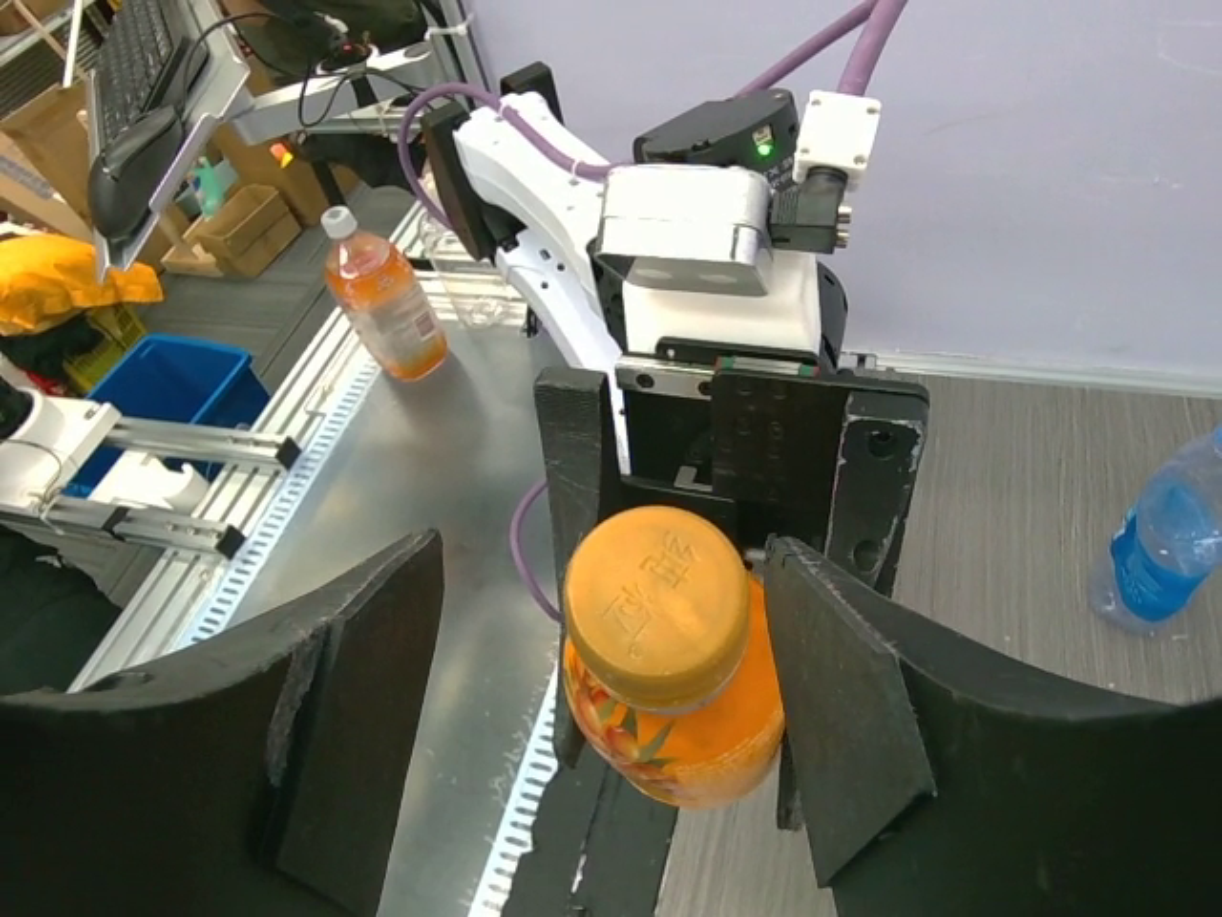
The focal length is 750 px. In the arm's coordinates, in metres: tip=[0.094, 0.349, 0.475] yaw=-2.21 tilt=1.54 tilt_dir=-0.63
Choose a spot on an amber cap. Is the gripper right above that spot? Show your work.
Amber cap: at (655, 583)
Going straight down, the gripper lands at: (605, 566)
Error right in the image ≈ 0.011 m
Error up in the image ≈ -0.004 m
Image right, in the arm's axes = (cos(yaw), sin(yaw)) = (cos(-2.21), sin(-2.21)) = (-0.597, -0.803)
Image up, in the arm's axes = (-sin(yaw), cos(yaw)) = (0.803, -0.597)
Move = error right * image right + error up * image up = 0.011 * (-0.597, -0.803) + (-0.004) * (0.803, -0.597) = (-0.010, -0.006) m
Goal = tip + move = (0.094, 0.349) + (-0.010, -0.006) = (0.084, 0.343) m
Distance to move = sqrt((-0.010)^2 + (-0.006)^2) = 0.012 m
Lined up (within 0.02 m)? 0.012 < 0.02, so yes
